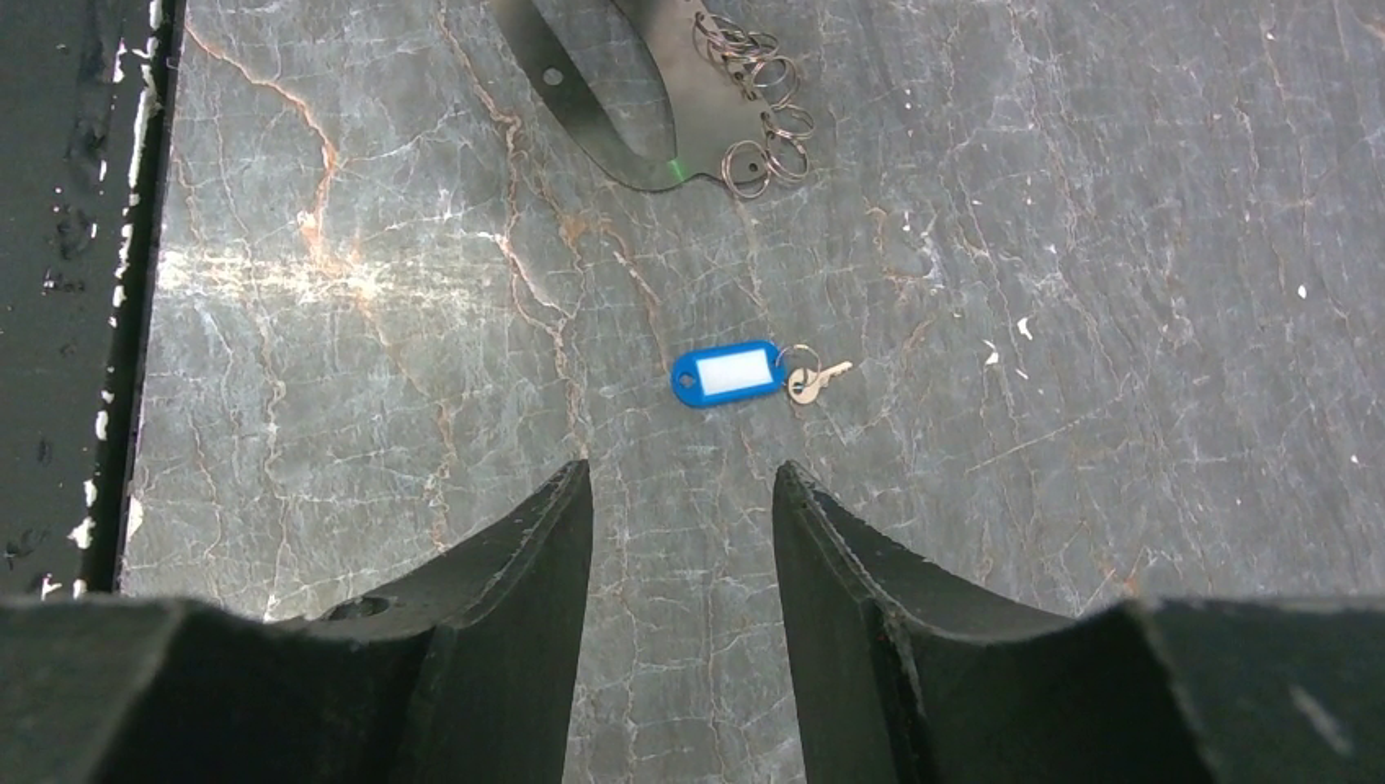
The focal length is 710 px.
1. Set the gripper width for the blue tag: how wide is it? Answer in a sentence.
The span of the blue tag from edge to edge is 0.021 m.
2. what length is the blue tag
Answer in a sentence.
Along its longest axis, the blue tag measures 0.047 m.
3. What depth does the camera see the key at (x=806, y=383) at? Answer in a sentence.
In camera coordinates, the key at (x=806, y=383) has a depth of 0.293 m.
